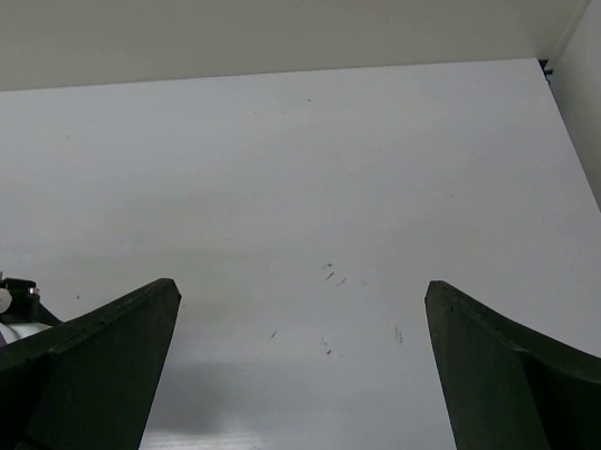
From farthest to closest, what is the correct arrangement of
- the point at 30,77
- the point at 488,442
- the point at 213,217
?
the point at 30,77 > the point at 213,217 > the point at 488,442

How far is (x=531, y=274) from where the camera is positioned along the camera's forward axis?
42.6 cm

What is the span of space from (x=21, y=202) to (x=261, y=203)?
28.0 cm

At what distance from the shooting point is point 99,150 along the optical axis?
1.783ft

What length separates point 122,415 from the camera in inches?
4.33

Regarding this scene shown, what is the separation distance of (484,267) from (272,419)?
0.824 ft

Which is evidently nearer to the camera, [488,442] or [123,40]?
[488,442]

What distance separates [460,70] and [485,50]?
0.126 feet

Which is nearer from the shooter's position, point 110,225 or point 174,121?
point 110,225

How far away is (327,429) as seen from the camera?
37.2 centimetres

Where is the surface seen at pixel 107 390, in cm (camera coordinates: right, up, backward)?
(-4.5, -3.9, -10.3)

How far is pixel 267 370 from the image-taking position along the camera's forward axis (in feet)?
1.312

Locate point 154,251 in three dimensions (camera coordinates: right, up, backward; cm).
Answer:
(-15.4, -2.9, -46.9)

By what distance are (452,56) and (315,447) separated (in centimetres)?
49.0

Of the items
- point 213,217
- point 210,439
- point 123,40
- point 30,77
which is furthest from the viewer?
point 30,77

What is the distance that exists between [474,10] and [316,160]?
0.255m

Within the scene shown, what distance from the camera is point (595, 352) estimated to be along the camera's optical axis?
38.5 cm

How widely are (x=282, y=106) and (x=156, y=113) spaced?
16.0cm

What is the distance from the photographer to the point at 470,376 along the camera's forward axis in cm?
10.4

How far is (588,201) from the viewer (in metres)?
0.462

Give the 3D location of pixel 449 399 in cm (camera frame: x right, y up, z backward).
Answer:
(4.2, -5.0, -12.1)

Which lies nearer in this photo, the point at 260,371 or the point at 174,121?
the point at 260,371

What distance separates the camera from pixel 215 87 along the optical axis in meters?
0.581
